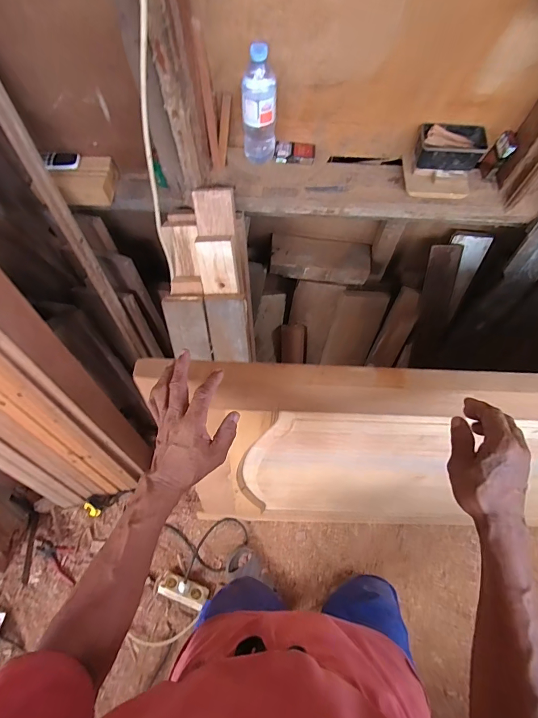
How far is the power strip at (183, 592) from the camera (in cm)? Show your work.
Opposite edges: (160, 580), (205, 602)
Physical span: about 16.8 cm
Apparent span = sqrt((205 - 160)^2 + (602 - 580)^2) = 50 px
Focal length: about 370 px
Depth = focal length * physical span / apparent span = 370 * 16.8 / 50 = 124.3 cm
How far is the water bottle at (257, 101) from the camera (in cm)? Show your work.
Opposite edges: (258, 41), (258, 163)
Physical span: about 26.3 cm
Apparent span = 163 - 41 = 122 px
Depth = focal length * physical span / apparent span = 370 * 26.3 / 122 = 79.8 cm
